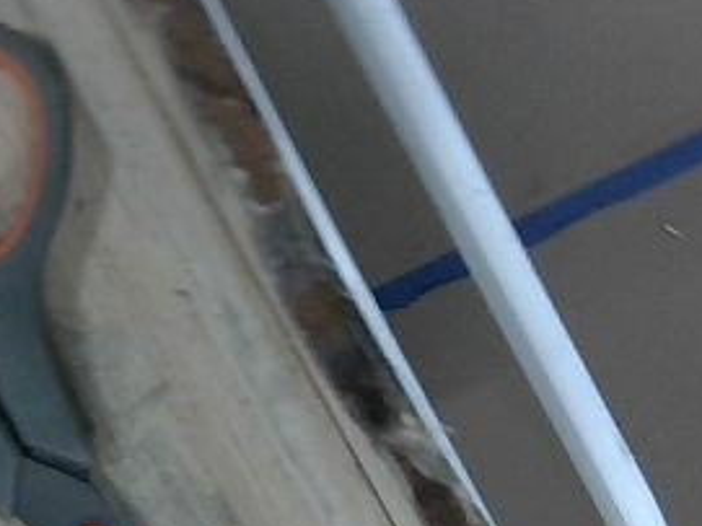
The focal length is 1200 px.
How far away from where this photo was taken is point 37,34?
0.243 meters

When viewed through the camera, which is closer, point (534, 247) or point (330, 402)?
point (330, 402)

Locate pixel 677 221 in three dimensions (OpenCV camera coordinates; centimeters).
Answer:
(9.9, -1.2, 38.0)

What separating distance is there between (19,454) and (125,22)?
0.093m

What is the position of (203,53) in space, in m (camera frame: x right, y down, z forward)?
(-0.022, -0.031, 0.183)

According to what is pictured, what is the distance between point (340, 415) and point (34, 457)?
0.071 m

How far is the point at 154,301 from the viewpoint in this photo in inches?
9.76

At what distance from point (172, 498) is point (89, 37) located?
0.095 m

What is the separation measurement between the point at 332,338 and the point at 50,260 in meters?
0.075

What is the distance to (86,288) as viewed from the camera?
0.805ft

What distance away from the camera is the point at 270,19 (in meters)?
0.367

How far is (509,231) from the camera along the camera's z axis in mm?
224

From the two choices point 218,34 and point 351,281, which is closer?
point 218,34

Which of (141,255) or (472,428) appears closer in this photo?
(141,255)

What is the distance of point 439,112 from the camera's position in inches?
8.76

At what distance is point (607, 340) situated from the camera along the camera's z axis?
379mm

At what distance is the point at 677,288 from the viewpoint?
1.249ft

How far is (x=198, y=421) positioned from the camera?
9.79 inches

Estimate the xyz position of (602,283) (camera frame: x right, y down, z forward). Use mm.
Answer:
(77, 7, 378)

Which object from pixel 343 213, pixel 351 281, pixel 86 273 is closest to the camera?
pixel 351 281

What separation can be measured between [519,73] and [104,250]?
0.172 m

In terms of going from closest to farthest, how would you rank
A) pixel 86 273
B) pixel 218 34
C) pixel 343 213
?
1. pixel 218 34
2. pixel 86 273
3. pixel 343 213

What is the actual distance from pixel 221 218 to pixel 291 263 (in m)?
0.014
